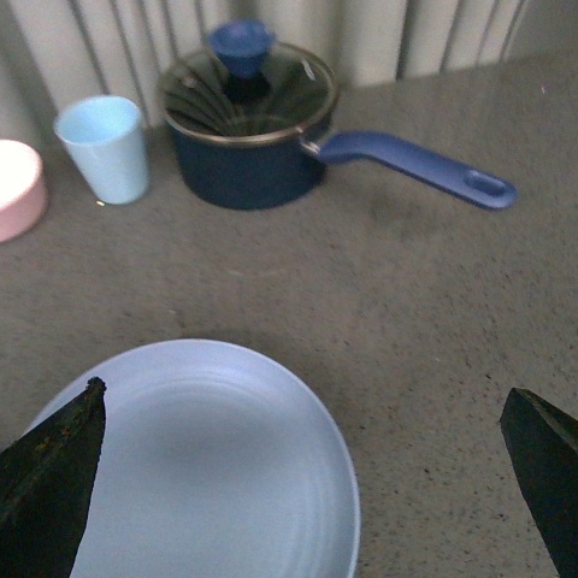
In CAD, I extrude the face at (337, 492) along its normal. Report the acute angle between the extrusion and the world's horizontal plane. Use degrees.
50 deg.

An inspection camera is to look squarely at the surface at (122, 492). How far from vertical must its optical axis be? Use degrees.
3 deg.

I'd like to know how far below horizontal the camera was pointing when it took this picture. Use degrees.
52 deg.

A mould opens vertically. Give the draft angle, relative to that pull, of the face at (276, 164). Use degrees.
6 deg.

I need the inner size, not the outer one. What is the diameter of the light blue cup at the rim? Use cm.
7.2 cm.

